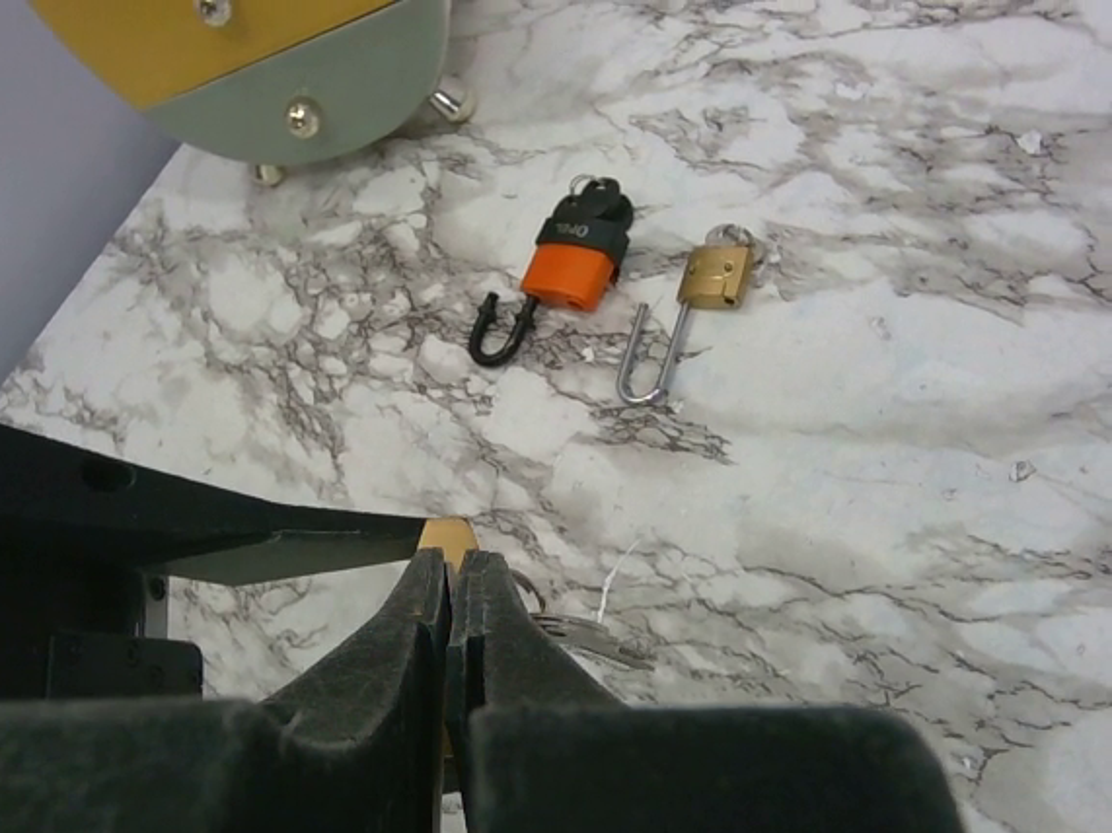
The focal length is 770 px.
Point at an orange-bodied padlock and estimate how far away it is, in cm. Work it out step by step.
Pixel: (581, 242)
Opposite edges: (493, 364), (623, 194)
Span in the image = sqrt((623 - 493)^2 + (364 - 194)^2) = 214 px
Real span ≈ 10.8 cm
Distance = focal length * real span / span in the image = 770 * 10.8 / 214 = 38.9 cm
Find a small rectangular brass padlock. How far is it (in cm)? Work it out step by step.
Pixel: (715, 273)
Opposite edges: (684, 277), (748, 277)
Span in the image = 748 - 684 = 64 px
Real span ≈ 2.9 cm
Distance = focal length * real span / span in the image = 770 * 2.9 / 64 = 34.9 cm
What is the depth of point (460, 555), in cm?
15.6
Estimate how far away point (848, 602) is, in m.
0.28
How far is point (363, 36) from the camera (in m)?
0.42
